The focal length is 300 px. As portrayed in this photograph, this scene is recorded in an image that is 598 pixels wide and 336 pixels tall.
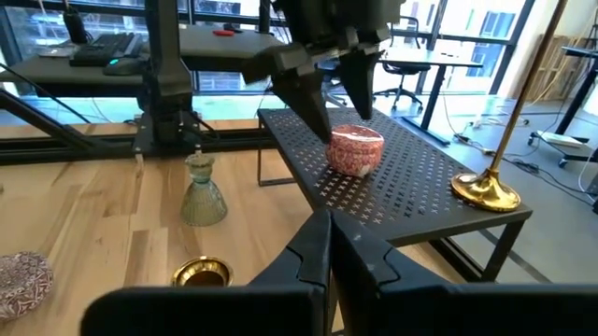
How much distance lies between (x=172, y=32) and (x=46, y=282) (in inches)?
15.91

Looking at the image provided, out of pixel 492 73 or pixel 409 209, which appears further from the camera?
pixel 492 73

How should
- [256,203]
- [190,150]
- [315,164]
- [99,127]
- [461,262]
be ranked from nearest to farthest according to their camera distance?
[315,164]
[461,262]
[256,203]
[190,150]
[99,127]

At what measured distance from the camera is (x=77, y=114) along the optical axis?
67.2cm

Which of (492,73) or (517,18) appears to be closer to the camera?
(517,18)

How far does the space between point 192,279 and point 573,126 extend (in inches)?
183.36

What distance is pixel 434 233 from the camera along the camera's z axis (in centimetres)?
26.0

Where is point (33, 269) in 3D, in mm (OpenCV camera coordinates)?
(-268, 99, 297)

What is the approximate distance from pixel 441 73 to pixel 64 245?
316.6 cm

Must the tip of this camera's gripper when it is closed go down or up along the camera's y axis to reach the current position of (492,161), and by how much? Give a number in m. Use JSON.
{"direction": "up", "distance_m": 0.027}

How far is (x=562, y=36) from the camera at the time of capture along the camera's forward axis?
14.154 ft

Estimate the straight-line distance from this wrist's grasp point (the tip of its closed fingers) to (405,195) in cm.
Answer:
21.0

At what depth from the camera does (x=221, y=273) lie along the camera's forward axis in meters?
0.176

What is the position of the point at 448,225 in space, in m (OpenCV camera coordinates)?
(0.126, 0.049, 0.265)

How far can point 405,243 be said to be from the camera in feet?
0.827

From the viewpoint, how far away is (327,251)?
0.073m

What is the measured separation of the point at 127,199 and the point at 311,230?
1.554ft

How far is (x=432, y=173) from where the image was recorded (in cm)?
34.6

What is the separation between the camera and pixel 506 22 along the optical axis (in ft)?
14.120

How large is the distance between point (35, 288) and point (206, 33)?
102.4 cm

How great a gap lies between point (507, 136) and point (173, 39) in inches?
20.15

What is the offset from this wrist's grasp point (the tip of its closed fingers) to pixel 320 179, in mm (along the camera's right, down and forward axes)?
(7, -8, 204)

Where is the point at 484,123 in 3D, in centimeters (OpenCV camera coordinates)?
(215.8, -54.7, 360.6)

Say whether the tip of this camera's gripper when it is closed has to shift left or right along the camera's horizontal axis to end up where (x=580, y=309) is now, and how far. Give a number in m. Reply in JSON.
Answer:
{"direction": "right", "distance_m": 0.022}

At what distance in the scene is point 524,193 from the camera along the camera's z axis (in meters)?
2.328

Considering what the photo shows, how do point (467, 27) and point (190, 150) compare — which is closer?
point (190, 150)

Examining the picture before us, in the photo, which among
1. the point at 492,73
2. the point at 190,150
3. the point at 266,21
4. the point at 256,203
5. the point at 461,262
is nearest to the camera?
the point at 461,262
